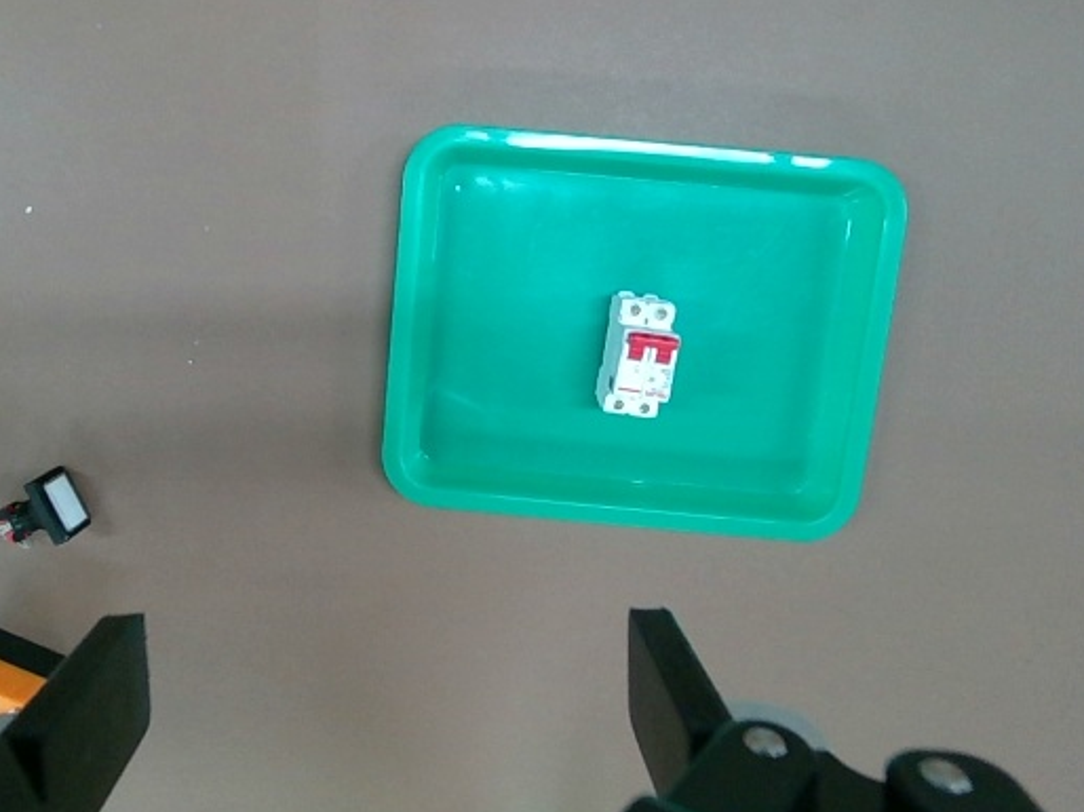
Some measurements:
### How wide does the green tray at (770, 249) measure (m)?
0.334

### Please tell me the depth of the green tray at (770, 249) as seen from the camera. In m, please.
0.565

